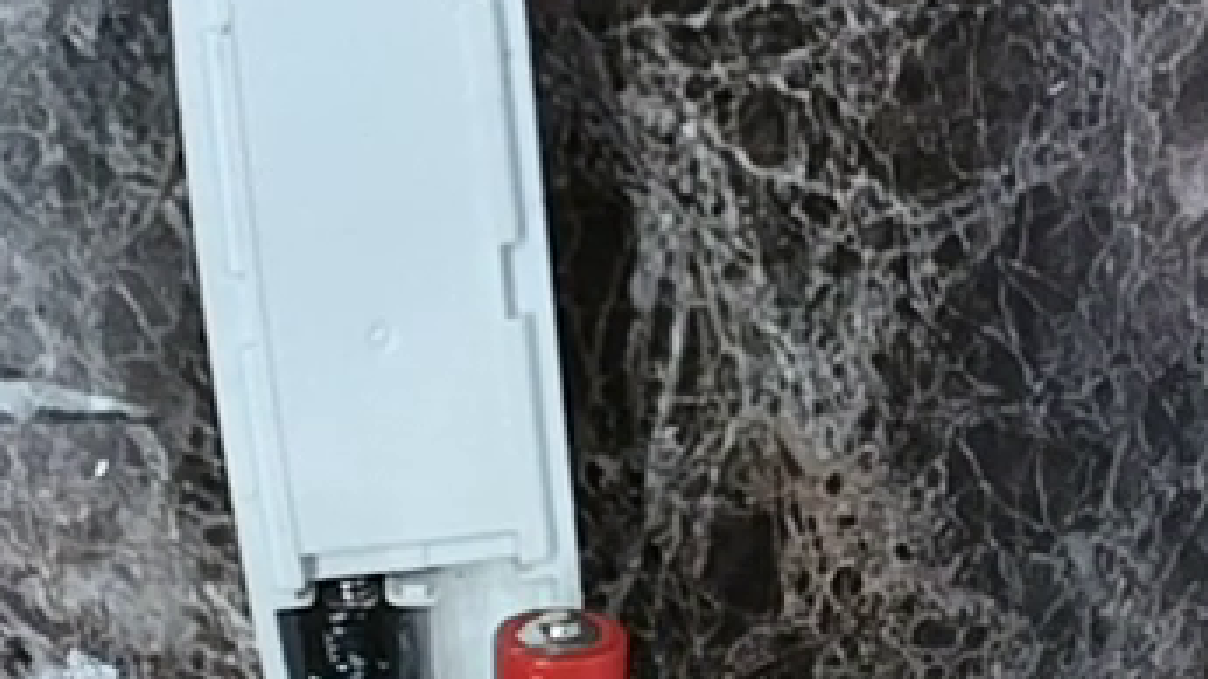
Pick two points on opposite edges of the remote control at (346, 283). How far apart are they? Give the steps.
Physical size ≈ 2.8 cm
Endpoints: (202, 297), (547, 264)
Apparent size = √((547 - 202)² + (297 - 264)²) = 347 px
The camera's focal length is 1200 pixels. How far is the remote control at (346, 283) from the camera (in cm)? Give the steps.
Depth = focal length × physical size / apparent size = 1200 × 2.8 / 347 = 9.7 cm
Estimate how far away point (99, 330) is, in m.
0.12
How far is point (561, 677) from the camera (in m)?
0.08
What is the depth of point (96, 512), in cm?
11.8
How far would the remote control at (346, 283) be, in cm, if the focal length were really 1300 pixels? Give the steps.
Depth = focal length × physical size / apparent size = 1300 × 2.8 / 347 = 10.5 cm
